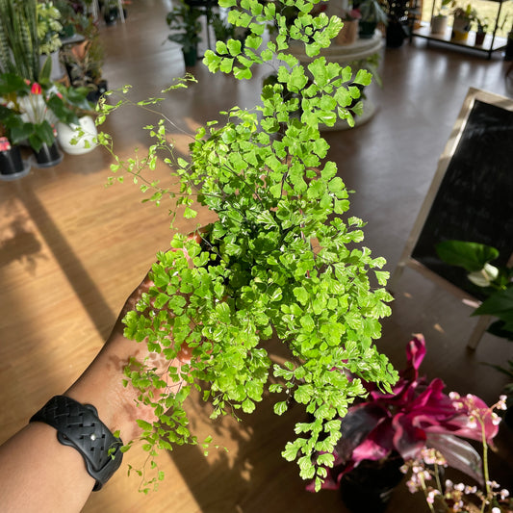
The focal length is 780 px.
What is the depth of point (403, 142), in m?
3.234
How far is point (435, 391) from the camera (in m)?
1.711
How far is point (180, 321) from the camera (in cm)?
127.8
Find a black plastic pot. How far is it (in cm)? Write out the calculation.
Location: (48, 155)
Edge pixels: (36, 161), (59, 150)
Size in the image = sqrt((59 - 36)^2 + (161 - 150)^2) = 25 px
Physical size: about 9.8 cm
Depth = focal length * physical size / size in the image = 780 * 9.8 / 25 = 305.8 cm
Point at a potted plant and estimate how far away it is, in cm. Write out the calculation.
Location: (404, 433)
Edge pixels: (323, 485), (475, 397)
Size in the image = sqrt((475 - 323)^2 + (485 - 397)^2) = 176 px
Physical size: about 38.3 cm
Depth = focal length * physical size / size in the image = 780 * 38.3 / 176 = 169.7 cm
